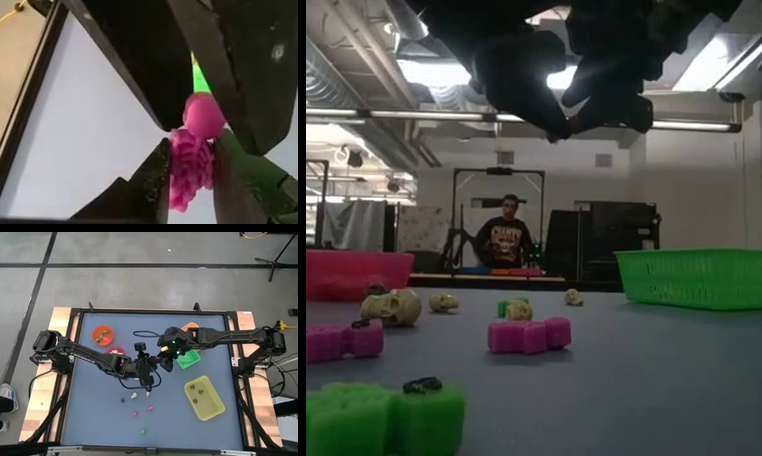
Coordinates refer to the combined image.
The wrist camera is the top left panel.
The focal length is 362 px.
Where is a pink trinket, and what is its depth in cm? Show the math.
Position in the image: (189, 158)
Edges: (180, 212), (205, 93)
Size in pixels = sqrt((205 - 180)^2 + (212 - 93)^2) = 122 px
Real size: about 3.5 cm
Depth = focal length * real size / size in pixels = 362 * 3.5 / 122 = 10.4 cm
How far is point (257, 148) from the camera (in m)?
0.07
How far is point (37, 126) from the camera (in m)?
0.43
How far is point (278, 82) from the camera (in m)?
0.07
